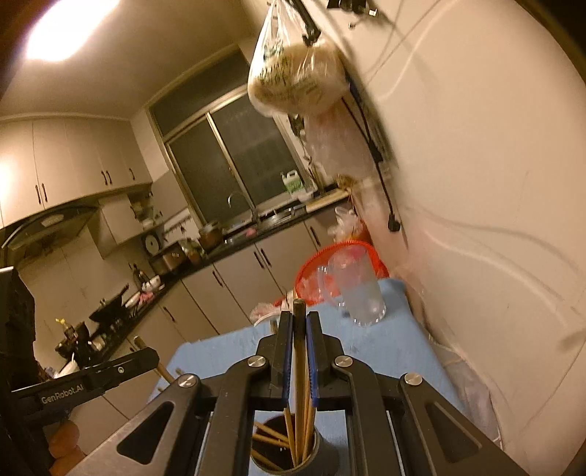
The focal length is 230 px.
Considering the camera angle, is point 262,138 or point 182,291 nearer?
point 182,291

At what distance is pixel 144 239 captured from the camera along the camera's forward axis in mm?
1837

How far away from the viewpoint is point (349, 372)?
0.072m

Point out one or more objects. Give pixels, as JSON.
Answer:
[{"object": "round dark holder", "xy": [293, 458]}]

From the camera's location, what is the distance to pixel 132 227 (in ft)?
5.084

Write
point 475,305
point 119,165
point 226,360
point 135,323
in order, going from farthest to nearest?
point 119,165
point 135,323
point 226,360
point 475,305

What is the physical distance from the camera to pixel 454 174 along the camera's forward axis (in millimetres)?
241

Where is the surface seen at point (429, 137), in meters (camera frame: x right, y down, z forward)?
(0.196, -0.179, 0.254)

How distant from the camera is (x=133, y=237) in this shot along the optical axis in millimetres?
1539

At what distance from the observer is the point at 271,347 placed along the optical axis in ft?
0.296

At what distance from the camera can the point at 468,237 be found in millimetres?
266

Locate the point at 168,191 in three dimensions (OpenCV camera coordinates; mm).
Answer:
(-1271, -668, 1906)

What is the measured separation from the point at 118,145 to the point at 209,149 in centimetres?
95.6

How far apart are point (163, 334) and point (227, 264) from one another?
0.684 metres

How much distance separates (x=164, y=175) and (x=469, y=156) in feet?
7.720

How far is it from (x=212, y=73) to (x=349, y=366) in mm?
2511

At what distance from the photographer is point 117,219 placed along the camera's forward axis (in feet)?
4.544

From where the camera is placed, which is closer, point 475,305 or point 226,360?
point 475,305
